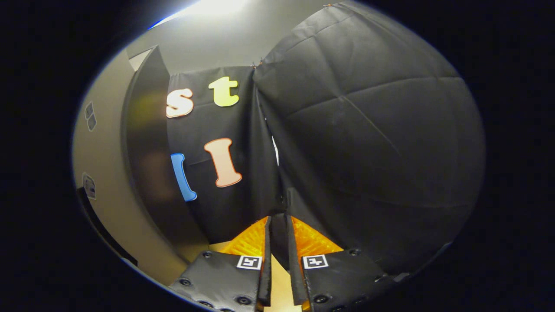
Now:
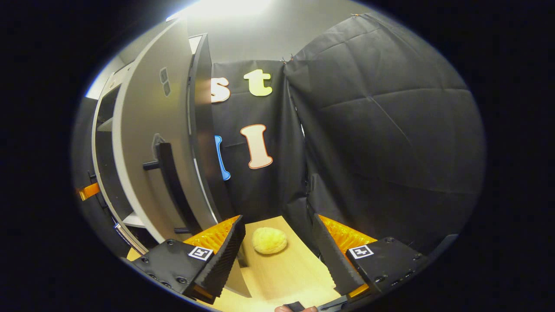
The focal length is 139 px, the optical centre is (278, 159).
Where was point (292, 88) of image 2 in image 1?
[261, 94]
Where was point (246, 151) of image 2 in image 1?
[212, 169]
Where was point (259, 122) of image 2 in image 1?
[225, 135]
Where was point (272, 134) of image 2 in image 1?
[240, 147]
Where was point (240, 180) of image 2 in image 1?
[208, 199]
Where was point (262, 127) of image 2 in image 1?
[228, 141]
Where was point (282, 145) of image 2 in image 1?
[252, 160]
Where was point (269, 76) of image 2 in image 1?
[236, 83]
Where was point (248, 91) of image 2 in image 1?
[213, 102]
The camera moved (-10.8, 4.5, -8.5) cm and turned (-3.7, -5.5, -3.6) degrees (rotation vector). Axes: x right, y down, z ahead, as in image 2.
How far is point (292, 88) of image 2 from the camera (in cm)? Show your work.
Same point in image 1: (261, 94)
Lens distortion: too large to triangulate
Estimated depth ≈ 90.5 cm
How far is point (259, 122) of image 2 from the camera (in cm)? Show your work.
Same point in image 1: (225, 135)
Lens distortion: too large to triangulate
Estimated depth ≈ 88.3 cm
